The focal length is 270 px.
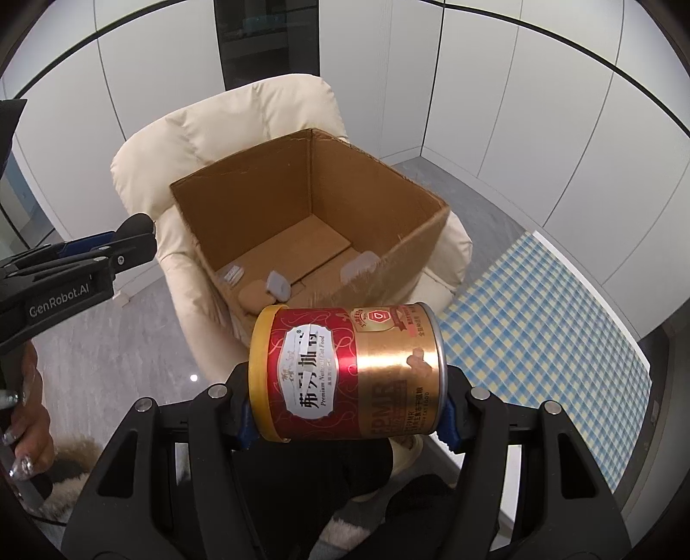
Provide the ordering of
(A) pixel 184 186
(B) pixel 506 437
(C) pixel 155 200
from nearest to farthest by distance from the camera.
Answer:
(B) pixel 506 437 < (A) pixel 184 186 < (C) pixel 155 200

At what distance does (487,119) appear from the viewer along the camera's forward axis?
1.06 metres

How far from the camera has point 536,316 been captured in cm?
41.1

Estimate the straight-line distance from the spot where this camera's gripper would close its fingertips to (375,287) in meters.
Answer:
0.16

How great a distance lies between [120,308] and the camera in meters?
0.90

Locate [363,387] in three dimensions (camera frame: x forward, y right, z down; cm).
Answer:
(7.7, 0.5, 3.6)

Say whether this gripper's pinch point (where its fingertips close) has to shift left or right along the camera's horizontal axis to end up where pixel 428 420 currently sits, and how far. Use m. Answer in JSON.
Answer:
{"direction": "right", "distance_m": 0.027}

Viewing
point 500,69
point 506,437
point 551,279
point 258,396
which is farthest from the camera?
point 500,69

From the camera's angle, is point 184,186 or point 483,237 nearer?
point 184,186

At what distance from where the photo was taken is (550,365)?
1.154 ft

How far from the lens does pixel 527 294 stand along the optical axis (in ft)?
1.45

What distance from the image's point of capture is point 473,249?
3.664 feet

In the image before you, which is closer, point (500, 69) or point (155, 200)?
point (155, 200)

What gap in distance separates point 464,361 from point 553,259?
38.4cm

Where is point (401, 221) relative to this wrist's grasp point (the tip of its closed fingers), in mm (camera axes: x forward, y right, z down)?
(272, 85, -115)

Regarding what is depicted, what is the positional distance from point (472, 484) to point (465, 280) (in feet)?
3.53

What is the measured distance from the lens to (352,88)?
969 millimetres

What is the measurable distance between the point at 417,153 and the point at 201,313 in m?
1.63

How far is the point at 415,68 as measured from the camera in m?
1.04

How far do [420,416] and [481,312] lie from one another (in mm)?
401

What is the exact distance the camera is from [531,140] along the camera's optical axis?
0.92 meters

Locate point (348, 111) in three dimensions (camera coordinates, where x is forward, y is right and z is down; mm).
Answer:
(1051, 9, -733)

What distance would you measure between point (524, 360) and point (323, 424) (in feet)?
1.42

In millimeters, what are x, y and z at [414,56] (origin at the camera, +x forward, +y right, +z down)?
(975, 344, -1089)

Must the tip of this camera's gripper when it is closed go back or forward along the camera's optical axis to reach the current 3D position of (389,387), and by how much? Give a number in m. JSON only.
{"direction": "back", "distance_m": 0.052}

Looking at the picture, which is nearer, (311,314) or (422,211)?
(311,314)

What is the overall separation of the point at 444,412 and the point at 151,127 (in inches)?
22.90
